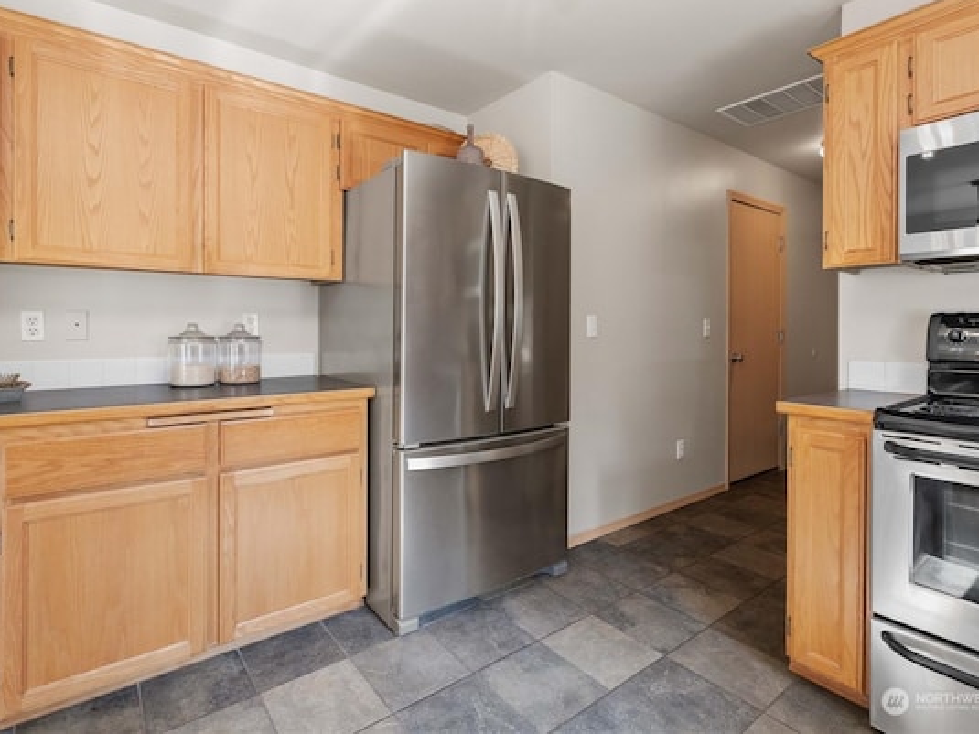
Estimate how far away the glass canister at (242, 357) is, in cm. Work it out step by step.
Edges: (239, 323), (239, 385)
True size ≈ 29.2 cm
Apparent size = 385 − 323 = 62 px
Focal length ≈ 500 px
Distance = focal length × true size / apparent size = 500 × 29.2 / 62 = 235.5 cm
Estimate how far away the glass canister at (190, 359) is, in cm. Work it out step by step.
Edges: (192, 322), (192, 387)
True size ≈ 29.0 cm
Apparent size = 387 − 322 = 65 px
Distance = focal length × true size / apparent size = 500 × 29.0 / 65 = 223.1 cm
